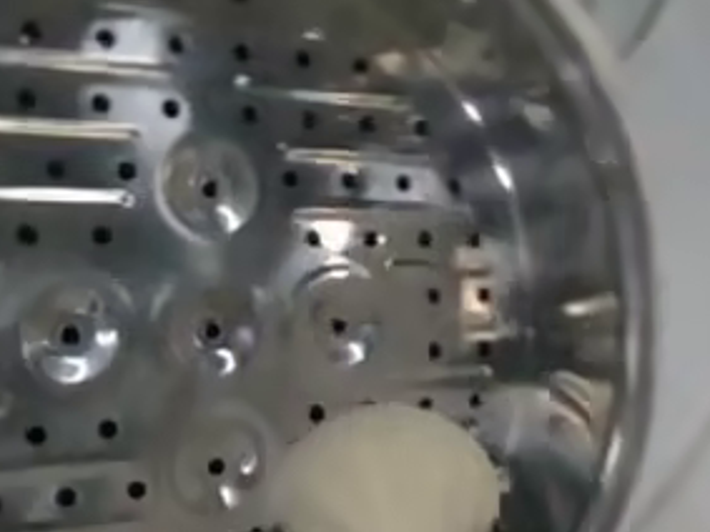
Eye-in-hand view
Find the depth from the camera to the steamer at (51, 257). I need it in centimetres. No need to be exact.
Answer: 29
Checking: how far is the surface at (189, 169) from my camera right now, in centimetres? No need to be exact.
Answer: 31
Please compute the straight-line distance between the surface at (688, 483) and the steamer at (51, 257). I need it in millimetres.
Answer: 482
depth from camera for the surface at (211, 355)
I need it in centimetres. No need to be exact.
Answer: 31
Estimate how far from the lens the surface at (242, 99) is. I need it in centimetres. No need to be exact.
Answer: 32
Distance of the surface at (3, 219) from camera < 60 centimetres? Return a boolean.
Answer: True
